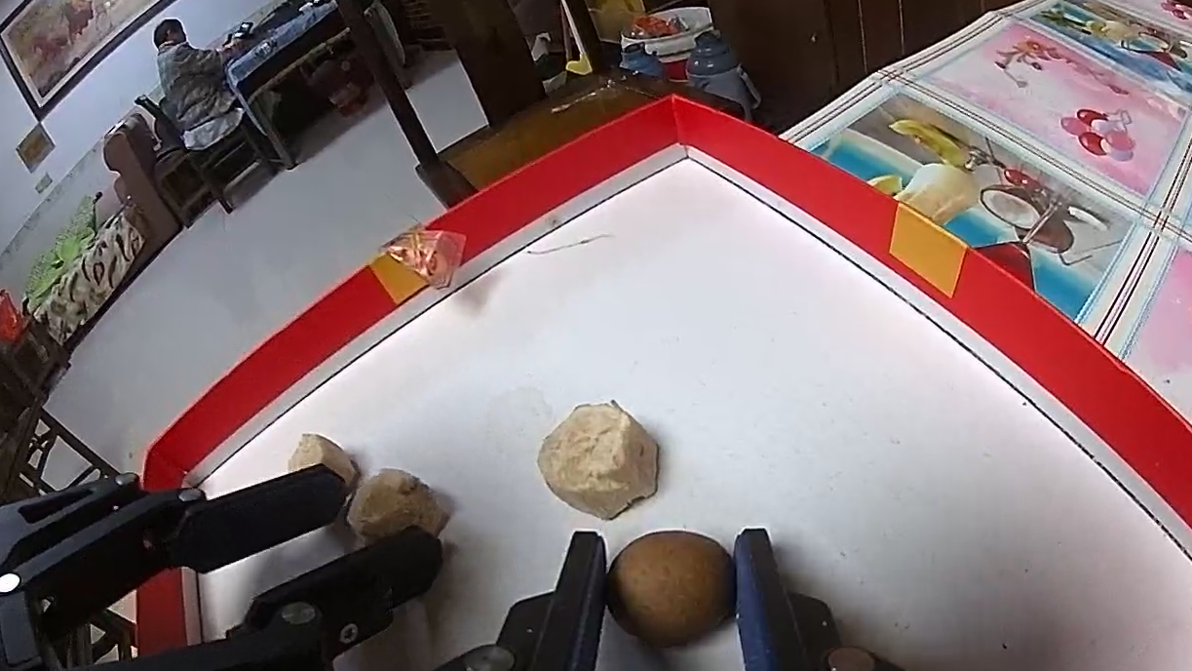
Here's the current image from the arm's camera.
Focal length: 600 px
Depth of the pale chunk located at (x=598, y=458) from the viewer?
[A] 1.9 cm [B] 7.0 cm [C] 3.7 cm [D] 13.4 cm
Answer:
D
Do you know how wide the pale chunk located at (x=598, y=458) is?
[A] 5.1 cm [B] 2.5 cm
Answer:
B
